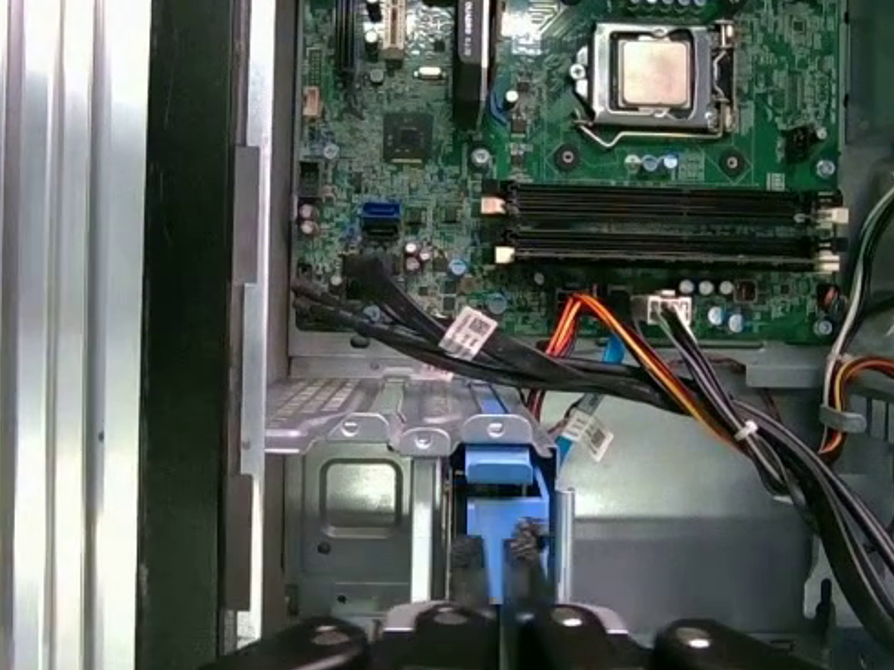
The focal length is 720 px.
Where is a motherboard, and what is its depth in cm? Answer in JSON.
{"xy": [571, 73], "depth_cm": 32.0}
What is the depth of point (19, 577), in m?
0.33
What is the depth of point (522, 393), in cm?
27.3
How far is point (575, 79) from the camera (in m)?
0.32
